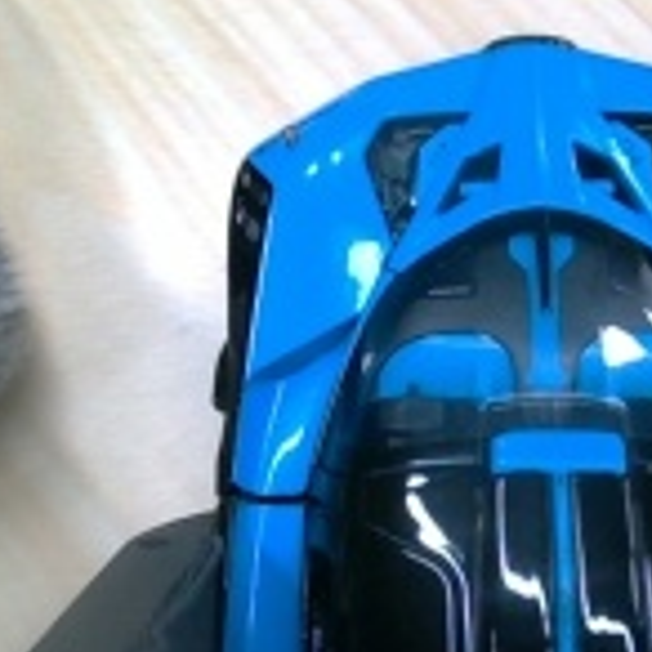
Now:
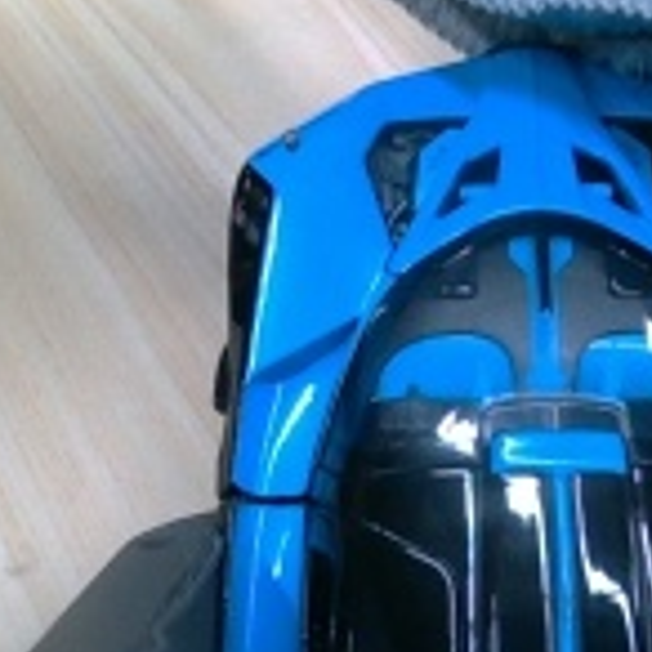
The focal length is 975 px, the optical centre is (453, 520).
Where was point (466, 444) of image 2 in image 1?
moved
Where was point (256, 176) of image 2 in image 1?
on the gripper
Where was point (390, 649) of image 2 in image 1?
moved
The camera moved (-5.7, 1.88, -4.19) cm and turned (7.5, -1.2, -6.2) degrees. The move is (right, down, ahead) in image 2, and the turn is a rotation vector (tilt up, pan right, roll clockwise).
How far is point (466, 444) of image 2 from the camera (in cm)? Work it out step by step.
Same point in image 1: it moved, so can't triangulate
Depth: about 8.3 cm
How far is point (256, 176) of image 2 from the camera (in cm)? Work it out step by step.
Same point in image 1: it moves with the camera, so can't triangulate
Depth: about 9.3 cm
